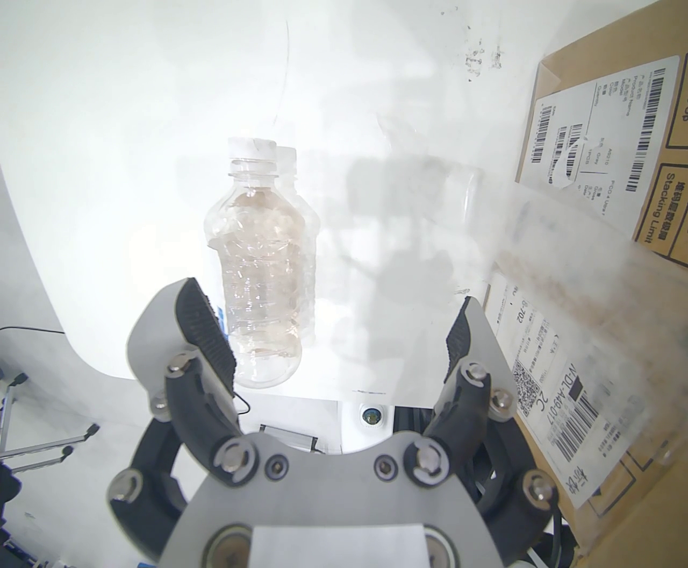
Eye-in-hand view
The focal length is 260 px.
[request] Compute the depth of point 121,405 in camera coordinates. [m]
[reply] 1.209 metres
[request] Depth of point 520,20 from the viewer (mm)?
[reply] 143 millimetres
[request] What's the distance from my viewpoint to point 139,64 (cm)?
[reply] 16.8 centimetres
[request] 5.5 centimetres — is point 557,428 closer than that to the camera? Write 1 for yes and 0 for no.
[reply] 0
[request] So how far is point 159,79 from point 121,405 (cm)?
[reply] 157.7 centimetres
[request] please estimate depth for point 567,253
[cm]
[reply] 13.3 centimetres
